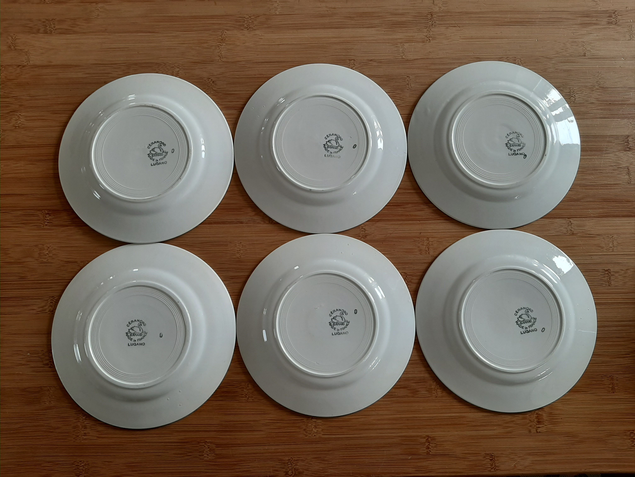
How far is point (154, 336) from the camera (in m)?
0.51
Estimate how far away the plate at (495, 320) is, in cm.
52.0
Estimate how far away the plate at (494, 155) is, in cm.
54.2
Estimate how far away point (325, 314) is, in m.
0.51
